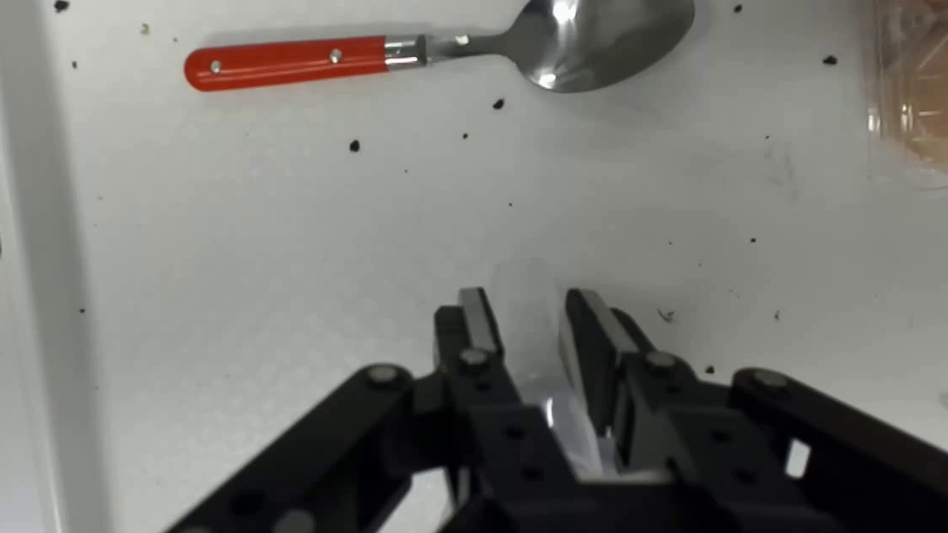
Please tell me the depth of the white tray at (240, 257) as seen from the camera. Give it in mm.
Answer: 280 millimetres
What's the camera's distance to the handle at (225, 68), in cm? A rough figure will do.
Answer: 25 centimetres
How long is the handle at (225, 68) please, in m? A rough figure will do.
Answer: 0.08 metres
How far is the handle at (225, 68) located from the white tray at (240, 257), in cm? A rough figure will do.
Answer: 8 centimetres
